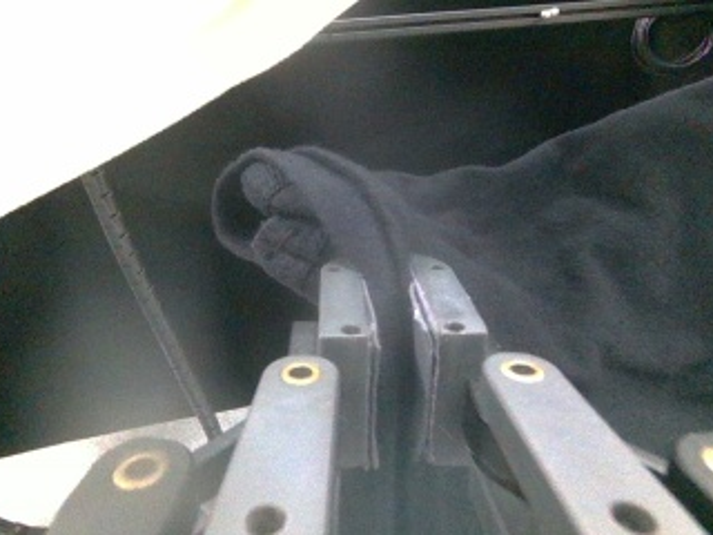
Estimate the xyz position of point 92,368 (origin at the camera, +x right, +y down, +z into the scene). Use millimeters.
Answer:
(-641, 246, 1146)

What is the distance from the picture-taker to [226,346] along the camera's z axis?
1.196m

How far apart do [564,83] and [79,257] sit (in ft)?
3.963

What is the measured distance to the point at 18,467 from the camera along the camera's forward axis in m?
1.230

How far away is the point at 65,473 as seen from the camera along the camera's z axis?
1.300 meters

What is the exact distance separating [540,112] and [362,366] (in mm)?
1274

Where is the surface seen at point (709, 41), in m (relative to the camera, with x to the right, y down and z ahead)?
(0.843, -0.542, 1.184)

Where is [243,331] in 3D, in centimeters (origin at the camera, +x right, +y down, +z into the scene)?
(-28.0, 15.7, 119.1)

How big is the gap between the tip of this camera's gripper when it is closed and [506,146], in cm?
119.9

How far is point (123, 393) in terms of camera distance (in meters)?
1.194

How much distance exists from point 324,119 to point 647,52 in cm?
82.4

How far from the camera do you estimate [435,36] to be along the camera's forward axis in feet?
3.501

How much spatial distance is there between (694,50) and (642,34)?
0.138m

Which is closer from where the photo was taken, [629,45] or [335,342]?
[335,342]

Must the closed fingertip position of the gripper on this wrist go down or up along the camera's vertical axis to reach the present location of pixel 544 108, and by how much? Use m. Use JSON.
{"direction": "up", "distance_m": 0.398}

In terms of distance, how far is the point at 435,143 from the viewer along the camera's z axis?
1.158m

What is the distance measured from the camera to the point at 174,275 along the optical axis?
1101 millimetres

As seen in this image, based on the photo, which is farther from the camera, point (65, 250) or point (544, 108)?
point (544, 108)

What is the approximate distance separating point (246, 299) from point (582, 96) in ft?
3.192

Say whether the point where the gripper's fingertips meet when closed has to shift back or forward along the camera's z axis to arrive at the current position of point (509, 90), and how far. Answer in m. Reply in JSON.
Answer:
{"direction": "forward", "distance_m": 1.049}

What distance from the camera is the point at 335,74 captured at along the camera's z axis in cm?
104.3

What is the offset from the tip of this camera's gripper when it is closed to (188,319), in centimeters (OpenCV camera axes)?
(-40.9, 11.9, 103.4)

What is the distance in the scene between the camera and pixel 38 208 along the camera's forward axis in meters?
0.987

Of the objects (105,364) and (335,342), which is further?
(105,364)

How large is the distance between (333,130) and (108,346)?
0.738m

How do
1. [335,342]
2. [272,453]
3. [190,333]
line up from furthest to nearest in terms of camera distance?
1. [190,333]
2. [335,342]
3. [272,453]

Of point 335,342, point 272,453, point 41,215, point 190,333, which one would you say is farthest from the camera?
point 190,333
